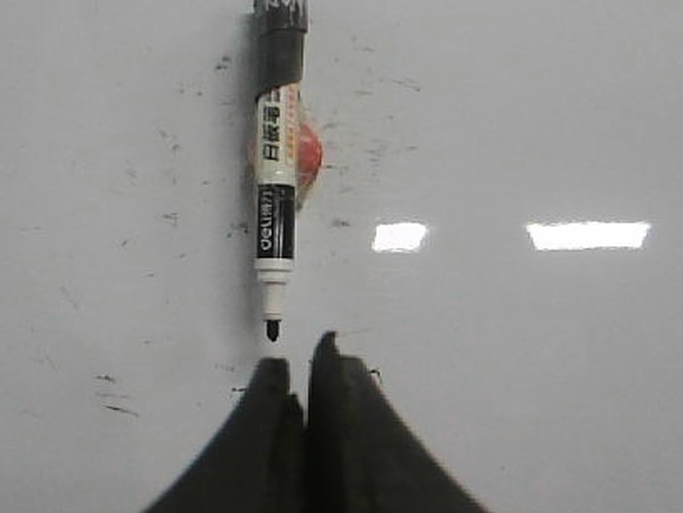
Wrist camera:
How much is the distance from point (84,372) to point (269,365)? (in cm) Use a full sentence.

The Euclidean distance from point (84,372) to point (269,365) measures 22.6 cm.

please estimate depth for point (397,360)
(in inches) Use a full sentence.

The z-distance from the camera to point (397,360) is 13.0 in.

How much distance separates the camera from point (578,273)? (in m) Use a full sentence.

Seen from the camera, point (578,273) lies at a depth of 0.332 m.

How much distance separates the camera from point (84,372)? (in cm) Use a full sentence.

Measured from the camera, point (84,372) is 32.5 cm away.

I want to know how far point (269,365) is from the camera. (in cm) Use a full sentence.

Point (269,365) has a depth from the camera of 12.1 cm.

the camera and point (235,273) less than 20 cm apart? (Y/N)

N

